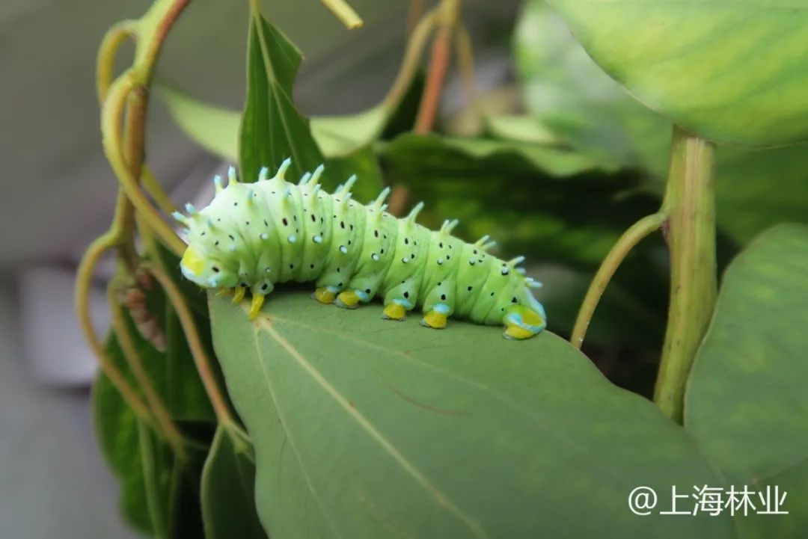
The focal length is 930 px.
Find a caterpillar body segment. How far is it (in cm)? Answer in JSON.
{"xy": [350, 256], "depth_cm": 13.2}
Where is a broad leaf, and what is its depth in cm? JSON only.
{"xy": [272, 108], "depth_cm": 13.7}
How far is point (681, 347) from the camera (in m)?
0.128
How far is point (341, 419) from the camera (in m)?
0.116
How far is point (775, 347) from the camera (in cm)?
11.9
